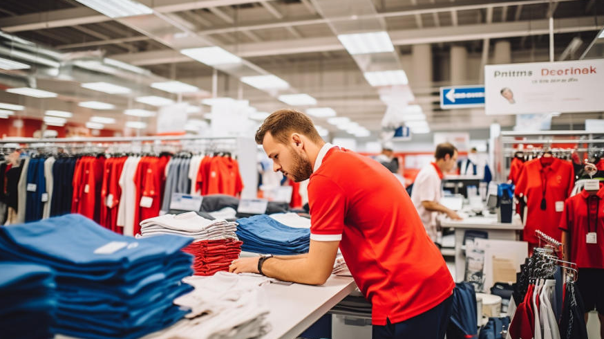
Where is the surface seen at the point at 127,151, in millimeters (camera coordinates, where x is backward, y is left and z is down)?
(-6316, 2656, -279)

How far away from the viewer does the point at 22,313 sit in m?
0.88

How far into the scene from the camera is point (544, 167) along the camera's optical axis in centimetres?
480

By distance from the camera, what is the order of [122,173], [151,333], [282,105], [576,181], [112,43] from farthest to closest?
[282,105] → [112,43] → [122,173] → [576,181] → [151,333]

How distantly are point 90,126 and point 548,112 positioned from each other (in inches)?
618

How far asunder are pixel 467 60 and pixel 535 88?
17.0ft

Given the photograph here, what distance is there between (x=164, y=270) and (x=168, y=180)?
4.47 m

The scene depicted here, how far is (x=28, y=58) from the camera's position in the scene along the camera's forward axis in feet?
19.4

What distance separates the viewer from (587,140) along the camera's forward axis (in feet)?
15.5

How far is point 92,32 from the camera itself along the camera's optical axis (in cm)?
772

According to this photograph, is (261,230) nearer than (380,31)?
Yes

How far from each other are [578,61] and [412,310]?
193 inches

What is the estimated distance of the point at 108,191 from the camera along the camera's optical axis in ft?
18.4

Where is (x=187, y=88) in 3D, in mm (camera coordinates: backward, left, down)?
(-10429, 2878, -2027)

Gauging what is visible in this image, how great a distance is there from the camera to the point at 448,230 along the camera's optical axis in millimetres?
7598

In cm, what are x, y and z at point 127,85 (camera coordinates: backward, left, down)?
(-1018, 429, -206)

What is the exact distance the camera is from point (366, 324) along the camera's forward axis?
6.87 feet

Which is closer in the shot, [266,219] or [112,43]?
[266,219]

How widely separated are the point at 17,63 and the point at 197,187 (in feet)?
8.92

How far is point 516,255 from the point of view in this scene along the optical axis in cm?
429

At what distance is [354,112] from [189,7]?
10637mm

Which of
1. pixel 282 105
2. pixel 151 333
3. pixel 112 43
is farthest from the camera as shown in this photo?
pixel 282 105

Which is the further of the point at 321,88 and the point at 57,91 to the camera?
the point at 321,88
